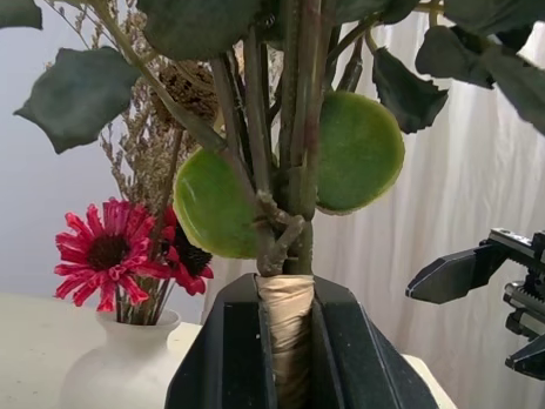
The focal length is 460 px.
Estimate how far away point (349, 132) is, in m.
0.095
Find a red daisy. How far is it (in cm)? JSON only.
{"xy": [106, 254], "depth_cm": 21.3}
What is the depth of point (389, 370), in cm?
6.6
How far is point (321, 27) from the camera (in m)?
0.079
